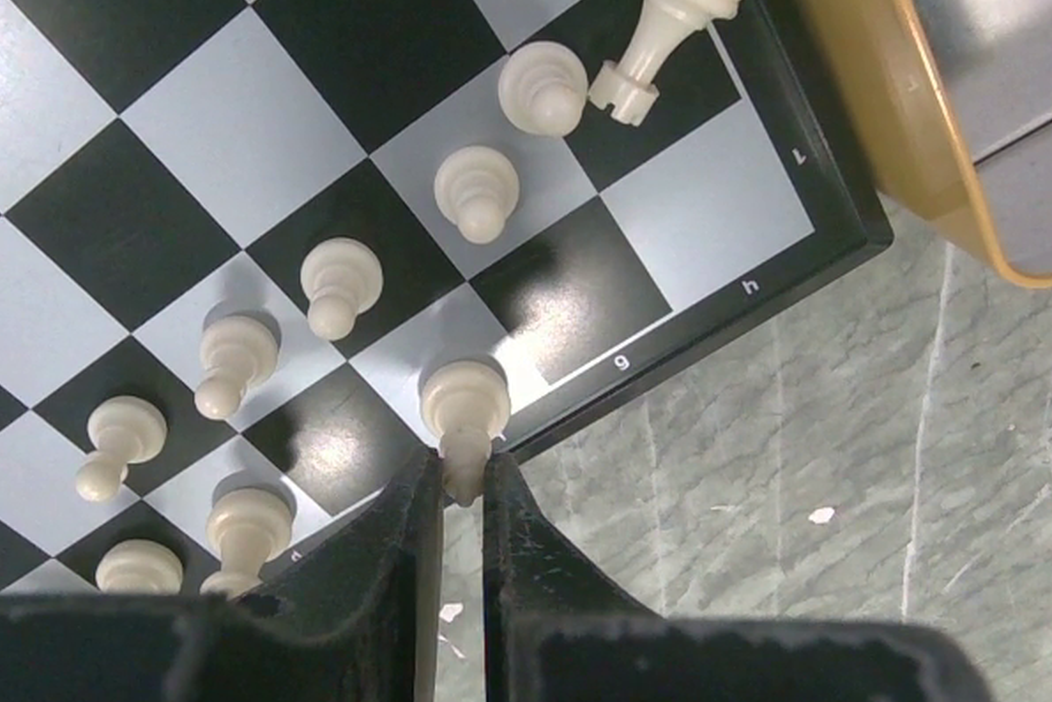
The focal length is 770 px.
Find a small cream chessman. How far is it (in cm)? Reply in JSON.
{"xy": [124, 427], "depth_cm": 16.2}
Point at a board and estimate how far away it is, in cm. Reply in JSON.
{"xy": [68, 152], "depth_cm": 13.9}
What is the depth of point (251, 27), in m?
0.130
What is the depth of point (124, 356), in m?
0.161
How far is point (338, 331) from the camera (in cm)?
13.8
